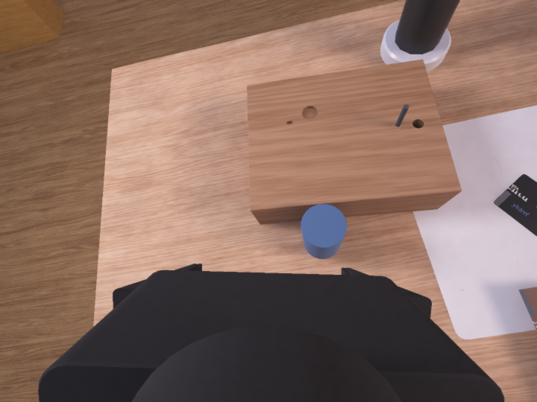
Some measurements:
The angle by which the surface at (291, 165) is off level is 0°.
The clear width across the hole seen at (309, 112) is 1.9 centimetres.
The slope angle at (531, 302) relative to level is 90°.
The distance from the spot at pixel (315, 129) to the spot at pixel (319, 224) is 11.9 centimetres.
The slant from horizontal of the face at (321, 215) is 0°.
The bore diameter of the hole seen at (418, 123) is 1.2 centimetres.
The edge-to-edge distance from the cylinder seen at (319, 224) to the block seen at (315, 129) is 0.6 centimetres.
